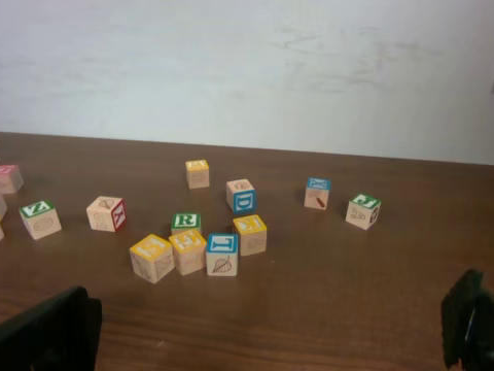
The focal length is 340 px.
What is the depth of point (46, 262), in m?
0.353
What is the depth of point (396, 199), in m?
0.491
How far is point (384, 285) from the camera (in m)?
0.337
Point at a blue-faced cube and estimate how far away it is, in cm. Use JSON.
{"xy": [222, 241], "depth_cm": 34.2}
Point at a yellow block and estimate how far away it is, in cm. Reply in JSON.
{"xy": [151, 246], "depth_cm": 33.2}
